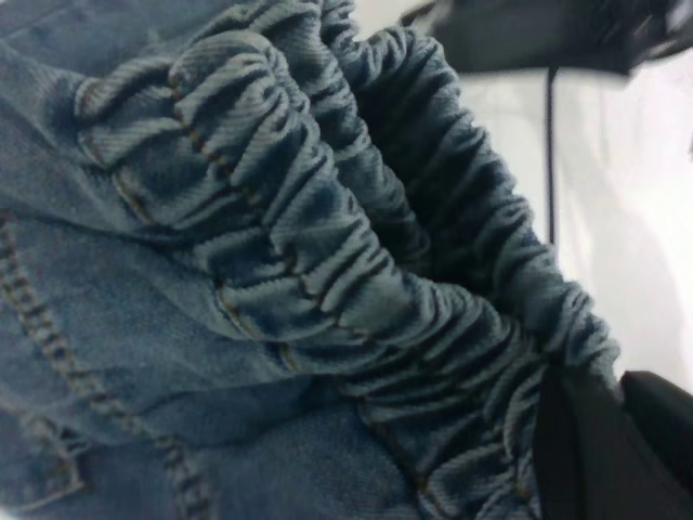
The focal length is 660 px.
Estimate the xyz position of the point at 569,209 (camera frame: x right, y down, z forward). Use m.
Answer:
(0.156, -0.042, 0.483)

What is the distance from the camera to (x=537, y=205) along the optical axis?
1.537 feet

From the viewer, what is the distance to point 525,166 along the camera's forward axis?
0.463 m

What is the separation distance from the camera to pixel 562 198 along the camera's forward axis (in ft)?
1.577

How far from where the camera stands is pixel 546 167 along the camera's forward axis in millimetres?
474

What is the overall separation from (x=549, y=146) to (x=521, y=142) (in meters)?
0.028

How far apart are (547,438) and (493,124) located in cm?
35.6

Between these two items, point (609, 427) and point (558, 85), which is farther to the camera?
point (558, 85)

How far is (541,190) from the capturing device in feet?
1.547

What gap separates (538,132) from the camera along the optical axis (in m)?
0.472

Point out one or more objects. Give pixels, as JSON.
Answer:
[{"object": "ruched waistband", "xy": [325, 217]}]

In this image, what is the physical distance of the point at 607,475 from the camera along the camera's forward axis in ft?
0.296

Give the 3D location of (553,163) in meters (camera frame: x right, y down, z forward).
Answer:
(0.143, -0.075, 0.478)

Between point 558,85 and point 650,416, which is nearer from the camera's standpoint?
point 650,416

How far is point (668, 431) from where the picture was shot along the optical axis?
0.335 feet

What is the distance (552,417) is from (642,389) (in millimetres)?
16
